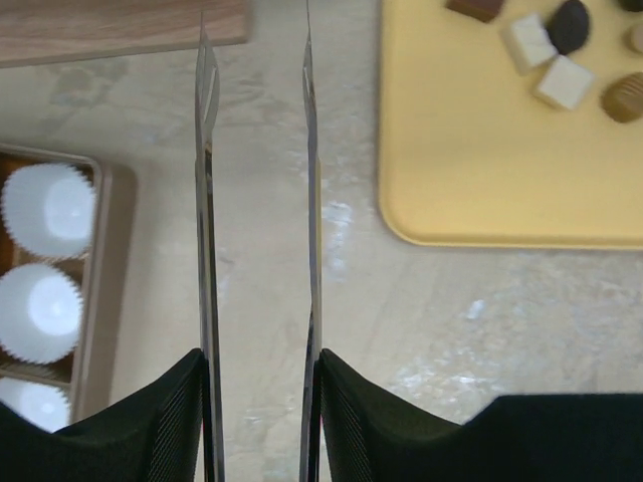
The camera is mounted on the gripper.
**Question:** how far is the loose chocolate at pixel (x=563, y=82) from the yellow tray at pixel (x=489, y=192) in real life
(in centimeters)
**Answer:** About 8.4 cm apart.

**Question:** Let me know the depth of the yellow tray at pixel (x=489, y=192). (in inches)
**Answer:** 12.3 in, roughly.

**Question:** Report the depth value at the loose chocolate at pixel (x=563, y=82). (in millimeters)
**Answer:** It's roughly 289 mm from the lens.

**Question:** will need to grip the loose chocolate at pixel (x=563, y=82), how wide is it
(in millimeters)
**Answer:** The loose chocolate at pixel (x=563, y=82): about 28 mm.

